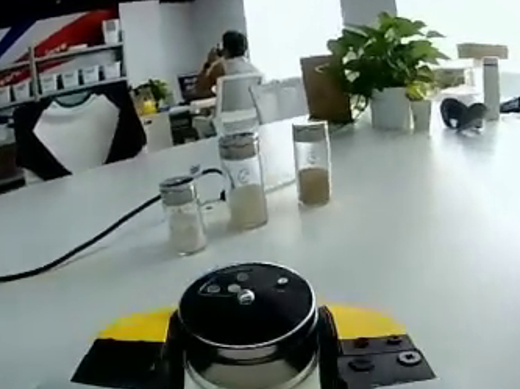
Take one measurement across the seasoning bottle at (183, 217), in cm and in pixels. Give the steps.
Actual size ~ 9.5 cm
Edge pixels: (175, 177), (191, 253)
Apparent size = sqrt((191 - 175)**2 + (253 - 177)**2) = 78 px
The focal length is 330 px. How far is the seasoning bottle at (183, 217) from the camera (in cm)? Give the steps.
Depth = focal length * actual size / apparent size = 330 * 9.5 / 78 = 40.2 cm
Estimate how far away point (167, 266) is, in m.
0.360
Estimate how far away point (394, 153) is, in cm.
69.2
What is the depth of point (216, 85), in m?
2.452
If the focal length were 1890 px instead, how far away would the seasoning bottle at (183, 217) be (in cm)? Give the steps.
Depth = focal length * actual size / apparent size = 1890 * 9.5 / 78 = 230.2 cm
